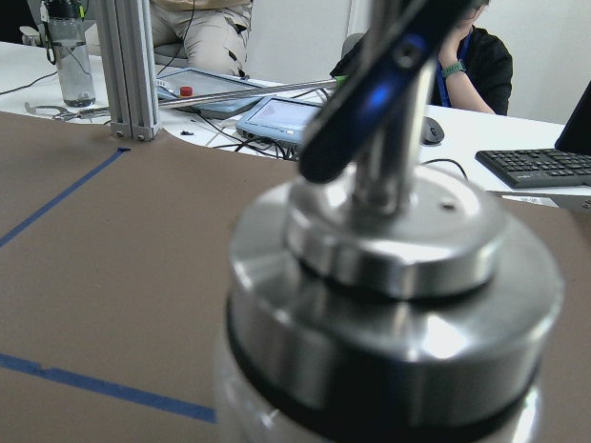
camera-nearest of the spot at pixel x=472, y=90 and the spot at pixel x=519, y=136: the spot at pixel x=519, y=136
camera-nearest of the spot at pixel x=478, y=126 and the spot at pixel x=81, y=314: the spot at pixel x=81, y=314
camera-nearest of the spot at pixel x=243, y=256 and the spot at pixel x=144, y=238: the spot at pixel x=243, y=256
estimated 3D distance, the spot at pixel x=519, y=136 to the spot at pixel x=243, y=256: 109.6 centimeters
distance from camera to the spot at pixel x=78, y=326: 36.0 centimeters
straight-line distance the spot at pixel x=78, y=326 to the spot at pixel x=144, y=238: 12.4 centimeters
